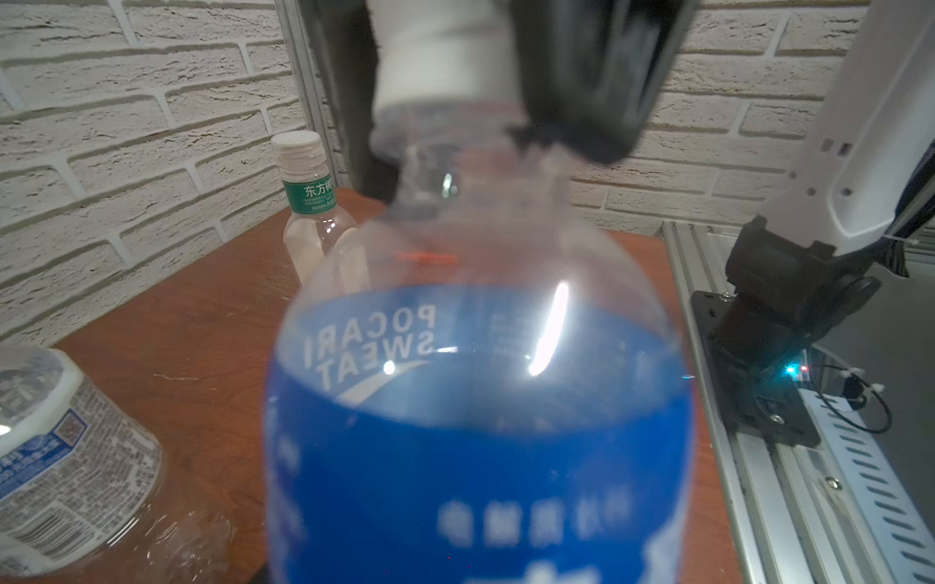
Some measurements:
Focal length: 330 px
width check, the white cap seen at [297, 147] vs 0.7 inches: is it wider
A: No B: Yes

B: Yes

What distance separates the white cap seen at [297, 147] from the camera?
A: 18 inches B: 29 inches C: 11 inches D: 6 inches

C: 11 inches

